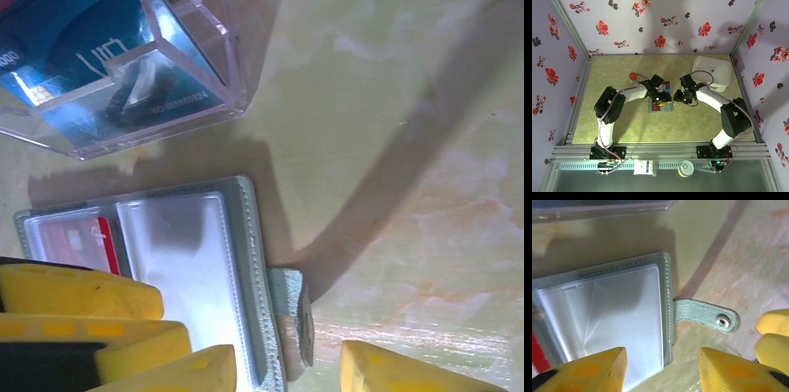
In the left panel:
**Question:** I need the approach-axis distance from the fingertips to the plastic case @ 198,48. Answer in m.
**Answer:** 0.070

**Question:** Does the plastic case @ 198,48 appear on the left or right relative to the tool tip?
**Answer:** left

